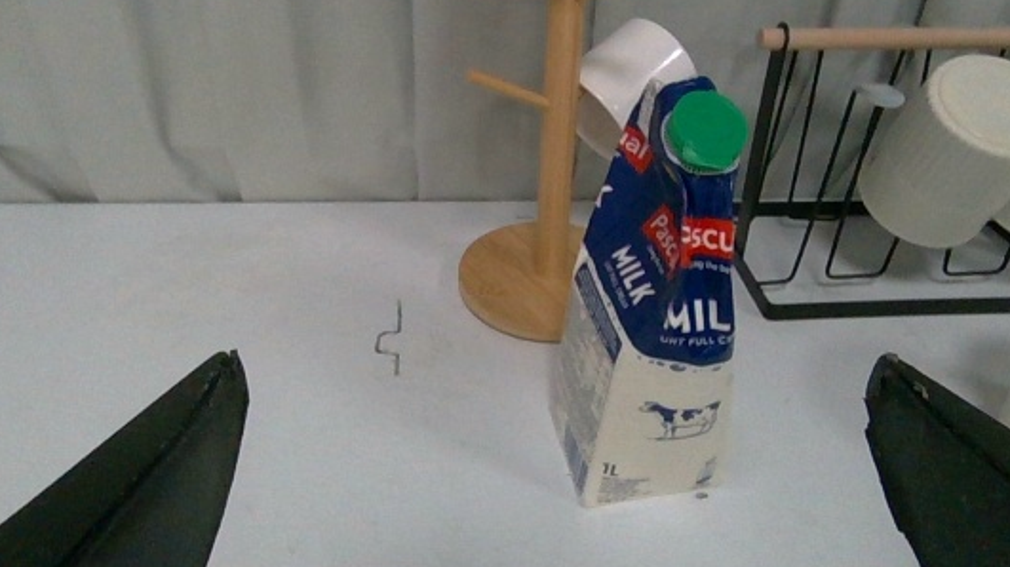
Quick check: width of the green cap at x=704, y=130 in cm? Roughly is fine. Number only.

3

In three-dimensional space, how far apart are the milk carton at x=640, y=383 and the wooden stand at x=514, y=274 in cm? Roughly is fine. Number only.

20

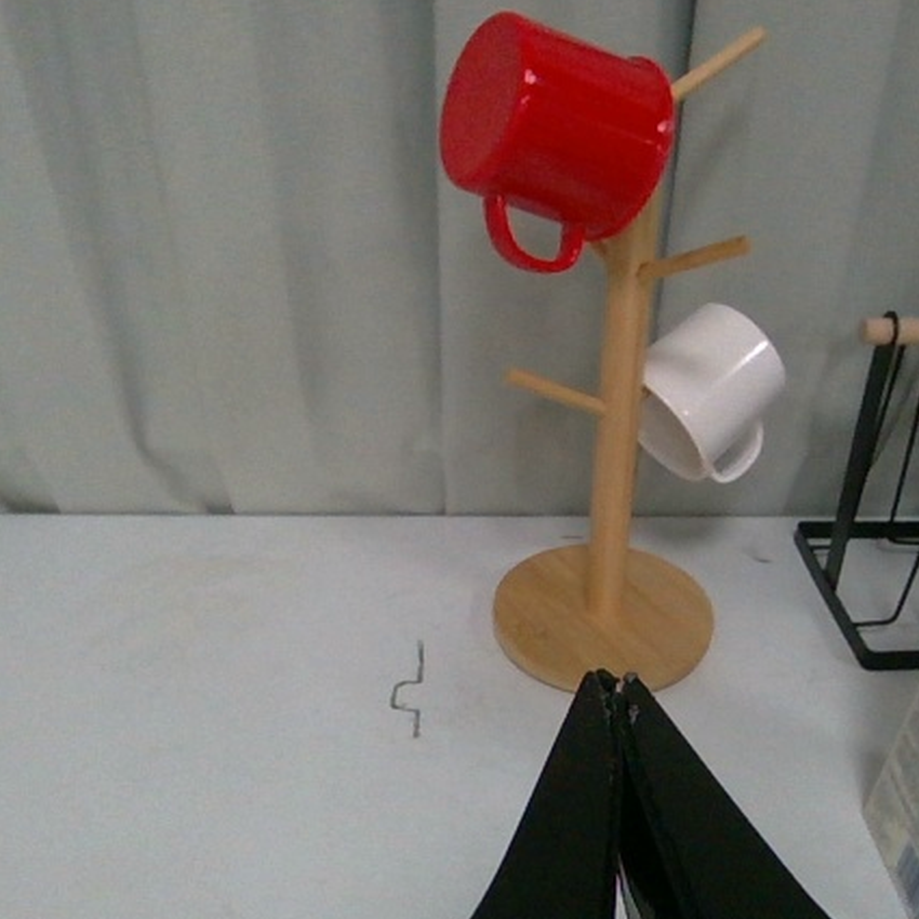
Quick check: width of the cup at x=556, y=126 in cm? Roughly is fine. Number only.

9

In three-dimensional space, how far apart are the cup at x=556, y=126 and the wooden stand at x=600, y=604 in cm? Roughly is fine. Number only.

25

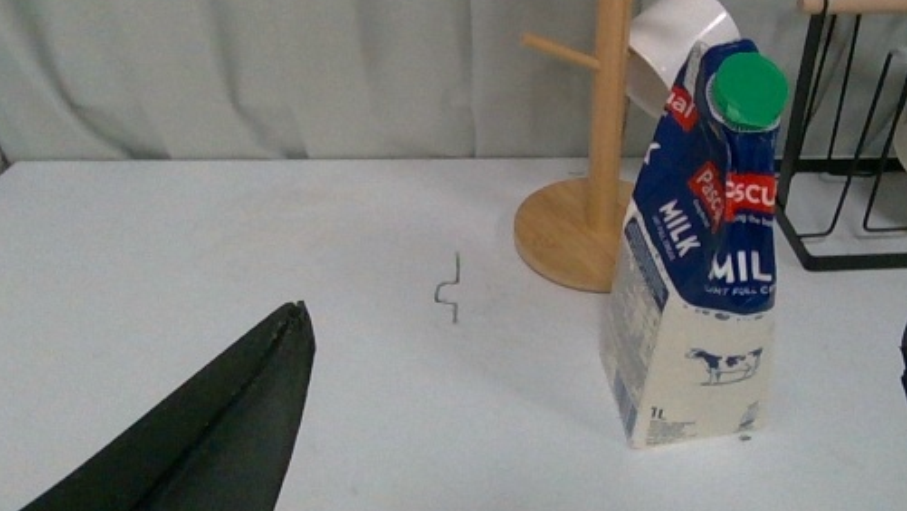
In three-dimensional space, how far apart are the green cap at x=748, y=91 and the milk carton at x=687, y=328 in cm? Roughly is fine. Number only.

11

